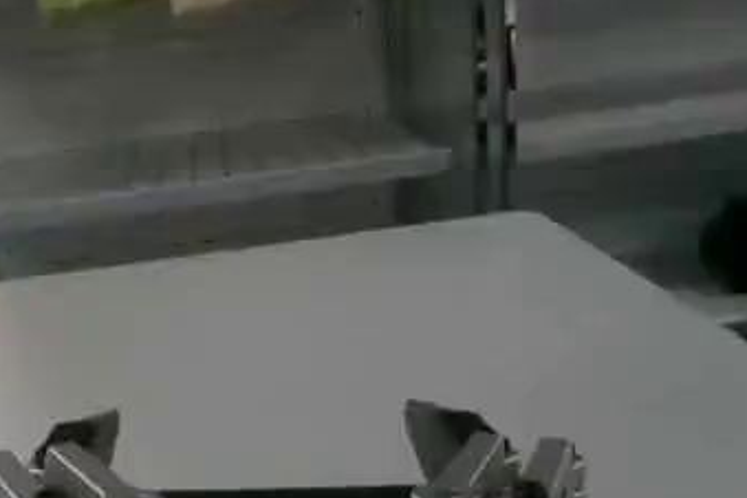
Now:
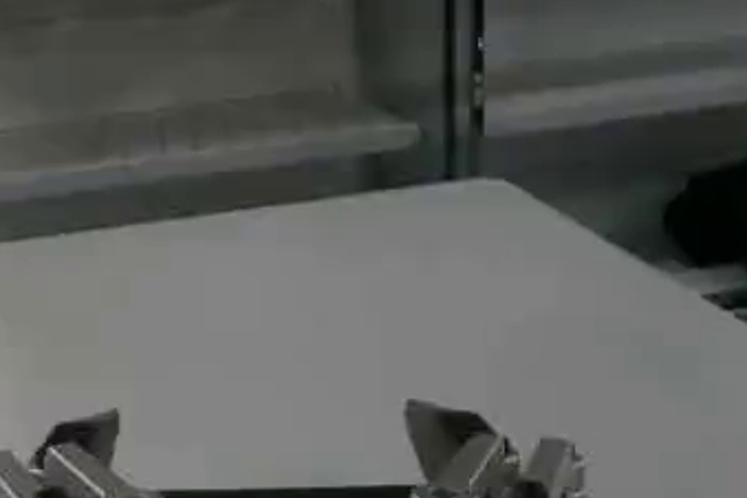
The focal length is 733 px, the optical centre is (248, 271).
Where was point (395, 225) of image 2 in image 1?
[429, 259]
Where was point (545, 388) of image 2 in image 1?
[587, 436]
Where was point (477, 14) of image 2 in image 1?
[508, 39]
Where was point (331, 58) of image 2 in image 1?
[361, 83]
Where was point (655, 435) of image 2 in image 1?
[704, 488]
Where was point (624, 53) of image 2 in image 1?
[659, 75]
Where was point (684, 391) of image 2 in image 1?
[733, 440]
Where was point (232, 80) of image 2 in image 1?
[262, 106]
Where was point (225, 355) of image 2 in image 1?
[259, 396]
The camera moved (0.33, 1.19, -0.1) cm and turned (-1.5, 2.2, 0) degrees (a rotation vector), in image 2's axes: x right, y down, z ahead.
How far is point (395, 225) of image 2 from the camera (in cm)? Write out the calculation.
In image 1: (429, 259)
Lens distortion: small
Corrected for the turn = (429, 259) rotated by (1.5, -2.2, 0) degrees = (400, 240)
Shift in y = 240 - 225 = 15 px
Pixels from centre = 240 - 271 = -31 px
Depth = (focal length · move down - pixels from centre · move ahead) / shift = (733 · 1.19 - (-31) · (-0.1)) / 15 = (872.27 - 3.1) / 15 = 869.17 / 15 = 57.9 cm
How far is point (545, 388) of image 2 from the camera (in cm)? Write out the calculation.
In image 1: (587, 436)
Lens distortion: small
Corrected for the turn = (587, 436) rotated by (1.5, -2.2, 0) degrees = (552, 413)
Shift in y = 413 - 388 = 25 px
Pixels from centre = 413 - 271 = 142 px
Depth = (focal length · move down - pixels from centre · move ahead) / shift = (733 · 1.19 - 142 · (-0.1)) / 25 = (872.27 - (-14.2)) / 25 = 886.47 / 25 = 35.5 cm
